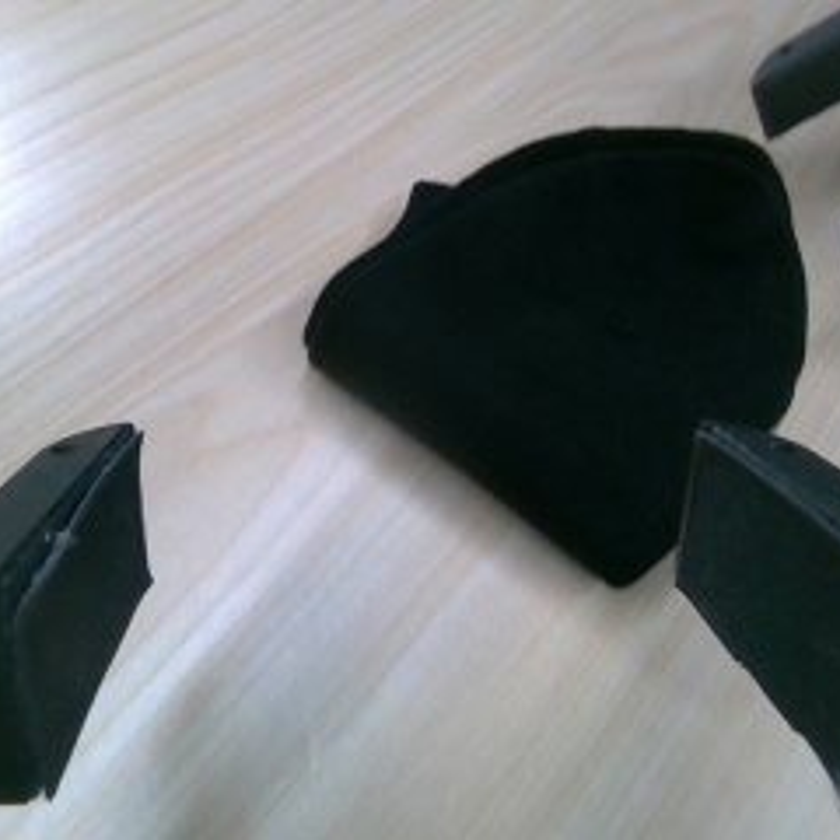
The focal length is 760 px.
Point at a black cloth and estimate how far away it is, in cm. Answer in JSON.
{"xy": [568, 316], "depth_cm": 16.5}
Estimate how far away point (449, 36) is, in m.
0.252
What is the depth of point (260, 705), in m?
0.138
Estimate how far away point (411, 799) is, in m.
0.132
